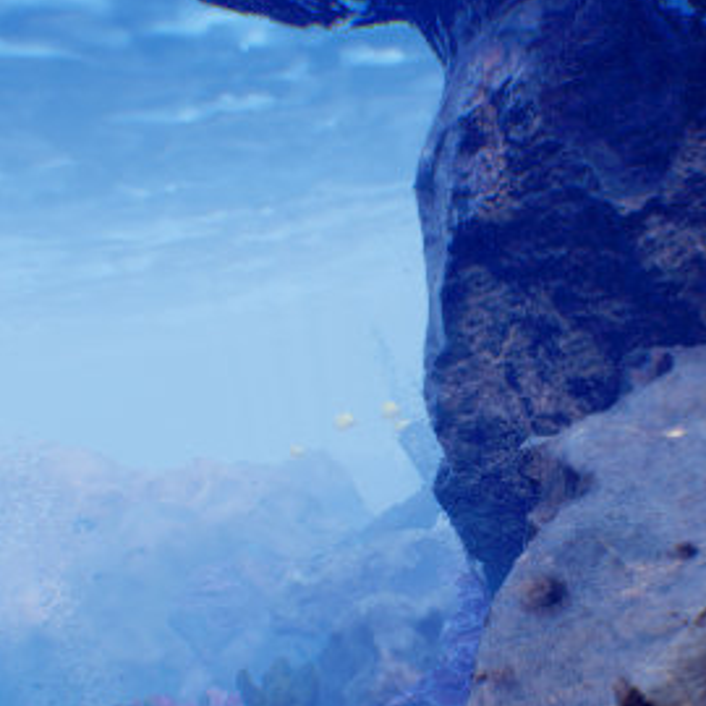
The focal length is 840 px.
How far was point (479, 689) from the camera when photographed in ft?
11.0

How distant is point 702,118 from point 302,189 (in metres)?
28.2

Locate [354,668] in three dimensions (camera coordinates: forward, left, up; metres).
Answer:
(11.36, -0.03, -4.43)

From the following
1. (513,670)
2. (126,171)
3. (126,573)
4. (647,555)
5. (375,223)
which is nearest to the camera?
(513,670)

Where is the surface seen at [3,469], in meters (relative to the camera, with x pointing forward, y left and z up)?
(27.18, 10.03, -3.75)

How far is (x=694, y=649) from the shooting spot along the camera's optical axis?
3.26 m

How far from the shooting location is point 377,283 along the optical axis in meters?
66.1

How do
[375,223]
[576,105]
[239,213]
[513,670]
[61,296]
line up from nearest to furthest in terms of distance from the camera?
[513,670] < [576,105] < [239,213] < [375,223] < [61,296]

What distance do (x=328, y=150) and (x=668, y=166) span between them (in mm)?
23394

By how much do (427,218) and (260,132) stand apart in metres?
19.3

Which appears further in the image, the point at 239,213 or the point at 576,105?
the point at 239,213

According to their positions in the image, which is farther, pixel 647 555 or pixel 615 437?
pixel 615 437

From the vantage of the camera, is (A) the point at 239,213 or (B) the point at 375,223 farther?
(B) the point at 375,223

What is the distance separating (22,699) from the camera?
62.1 feet

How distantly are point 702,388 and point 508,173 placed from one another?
1746 millimetres

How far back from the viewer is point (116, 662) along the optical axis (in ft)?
63.8

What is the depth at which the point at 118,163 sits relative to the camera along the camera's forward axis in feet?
84.8

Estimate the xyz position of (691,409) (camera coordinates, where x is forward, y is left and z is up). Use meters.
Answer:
(4.48, -1.92, -0.31)

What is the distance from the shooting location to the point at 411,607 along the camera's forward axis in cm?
1099

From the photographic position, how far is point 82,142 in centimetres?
2367

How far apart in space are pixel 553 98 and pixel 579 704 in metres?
3.37

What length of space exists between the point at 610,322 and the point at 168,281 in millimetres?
44318

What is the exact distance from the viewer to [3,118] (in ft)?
70.0
